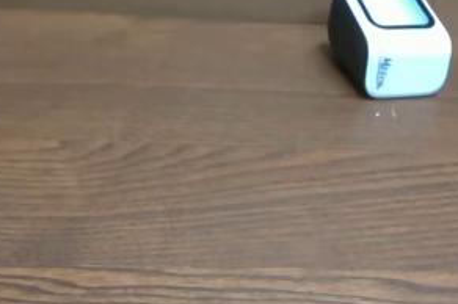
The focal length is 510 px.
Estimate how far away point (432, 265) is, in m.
0.319
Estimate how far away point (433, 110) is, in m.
0.485
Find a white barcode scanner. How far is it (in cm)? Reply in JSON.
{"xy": [391, 43], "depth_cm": 47.1}
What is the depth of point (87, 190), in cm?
35.2
